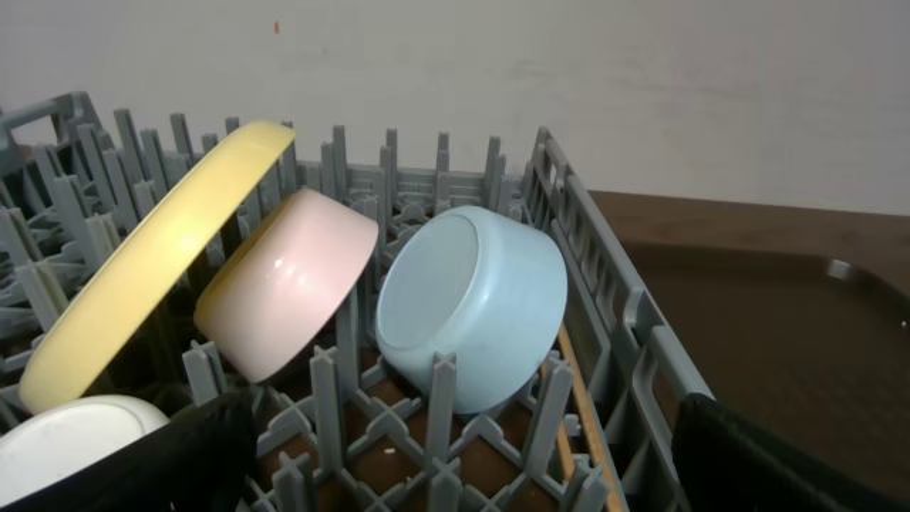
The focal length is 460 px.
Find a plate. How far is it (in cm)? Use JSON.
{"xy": [142, 278], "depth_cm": 16.5}
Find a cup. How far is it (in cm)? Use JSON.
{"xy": [71, 441], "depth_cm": 14.1}
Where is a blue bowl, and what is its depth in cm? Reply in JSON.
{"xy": [469, 307], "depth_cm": 21.7}
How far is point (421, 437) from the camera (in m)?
0.266
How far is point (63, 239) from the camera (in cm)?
39.0
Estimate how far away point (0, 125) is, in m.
0.381
